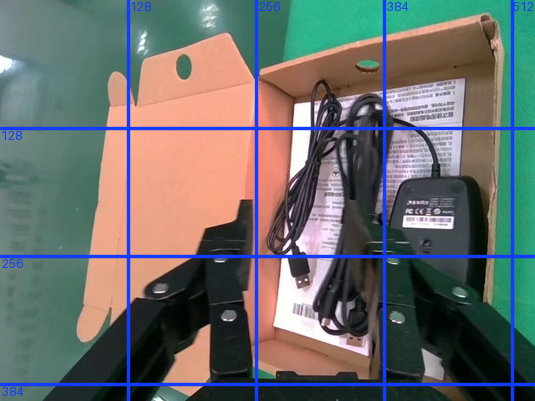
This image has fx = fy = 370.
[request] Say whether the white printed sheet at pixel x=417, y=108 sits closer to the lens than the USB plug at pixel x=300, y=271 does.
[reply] yep
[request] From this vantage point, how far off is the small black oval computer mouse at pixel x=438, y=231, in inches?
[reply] That's 8.1 inches.
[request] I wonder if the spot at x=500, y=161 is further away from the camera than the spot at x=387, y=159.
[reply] nope
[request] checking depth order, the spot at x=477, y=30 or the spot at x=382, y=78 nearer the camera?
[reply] Going with the spot at x=477, y=30.
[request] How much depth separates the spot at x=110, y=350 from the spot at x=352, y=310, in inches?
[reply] Just about 6.5 inches.
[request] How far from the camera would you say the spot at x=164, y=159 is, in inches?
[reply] It's roughly 14.3 inches from the lens.
